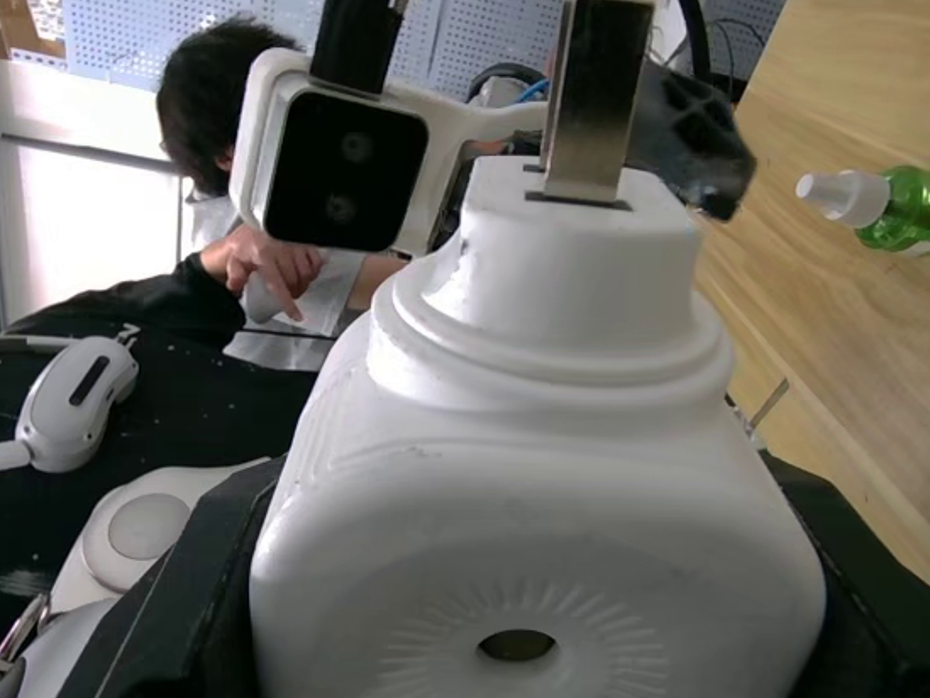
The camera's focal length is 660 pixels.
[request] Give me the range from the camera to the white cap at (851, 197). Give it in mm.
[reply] 348 millimeters
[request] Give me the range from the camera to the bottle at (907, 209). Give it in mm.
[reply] 345 millimeters
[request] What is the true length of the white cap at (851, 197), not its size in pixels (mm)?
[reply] 45 millimeters
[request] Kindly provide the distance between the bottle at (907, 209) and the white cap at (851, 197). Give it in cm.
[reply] 3.0 centimeters
